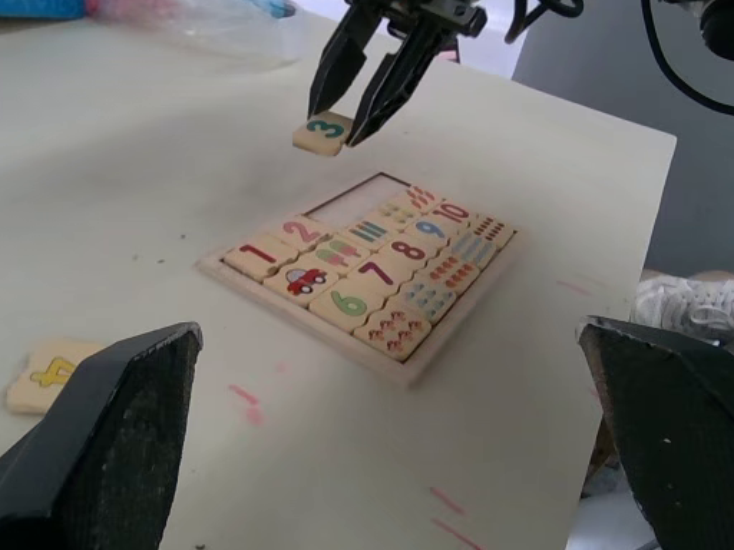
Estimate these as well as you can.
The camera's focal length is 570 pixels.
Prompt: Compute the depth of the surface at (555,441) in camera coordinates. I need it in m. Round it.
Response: About 0.25 meters

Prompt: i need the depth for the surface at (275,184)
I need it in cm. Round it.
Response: About 39 centimeters

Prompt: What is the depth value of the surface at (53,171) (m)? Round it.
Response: About 0.34 meters

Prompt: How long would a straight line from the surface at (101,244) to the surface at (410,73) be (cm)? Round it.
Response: About 21 centimeters

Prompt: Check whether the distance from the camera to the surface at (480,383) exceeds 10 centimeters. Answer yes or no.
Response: Yes

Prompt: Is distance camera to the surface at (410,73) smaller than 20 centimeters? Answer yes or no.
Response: No

